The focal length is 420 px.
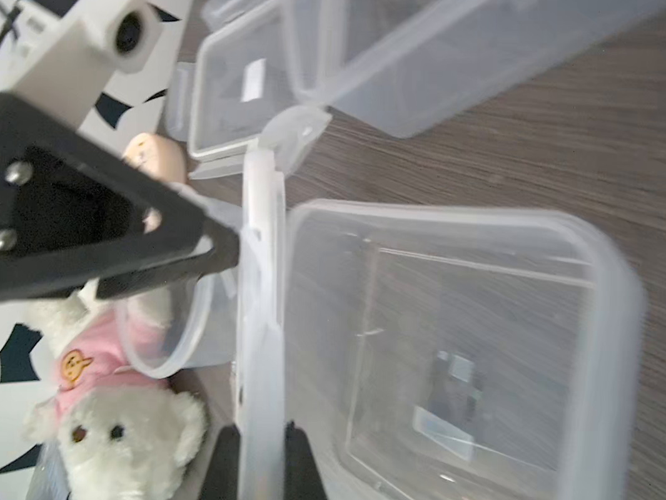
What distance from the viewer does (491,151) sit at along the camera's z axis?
0.852 feet

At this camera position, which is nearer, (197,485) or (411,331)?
(411,331)

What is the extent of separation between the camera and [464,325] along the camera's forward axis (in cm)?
26.2

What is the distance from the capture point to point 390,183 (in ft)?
0.999

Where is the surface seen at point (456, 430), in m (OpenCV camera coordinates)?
(0.068, 0.095, 0.261)

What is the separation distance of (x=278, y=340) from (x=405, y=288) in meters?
0.203

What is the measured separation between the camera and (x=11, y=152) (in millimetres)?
122

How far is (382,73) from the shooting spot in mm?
204

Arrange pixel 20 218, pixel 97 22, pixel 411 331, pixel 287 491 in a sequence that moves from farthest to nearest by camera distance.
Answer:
pixel 411 331
pixel 97 22
pixel 20 218
pixel 287 491

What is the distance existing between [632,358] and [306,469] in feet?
0.620

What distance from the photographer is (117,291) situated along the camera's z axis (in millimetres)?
155

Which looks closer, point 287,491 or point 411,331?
point 287,491

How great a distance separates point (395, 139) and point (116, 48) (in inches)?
7.58

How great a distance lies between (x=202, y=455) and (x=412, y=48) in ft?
1.274

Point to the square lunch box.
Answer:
[617,351]

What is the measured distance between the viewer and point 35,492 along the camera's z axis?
66.1cm

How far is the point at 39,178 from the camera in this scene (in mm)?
131

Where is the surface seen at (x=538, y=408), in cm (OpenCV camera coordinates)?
(10.2, 7.3, 23.5)
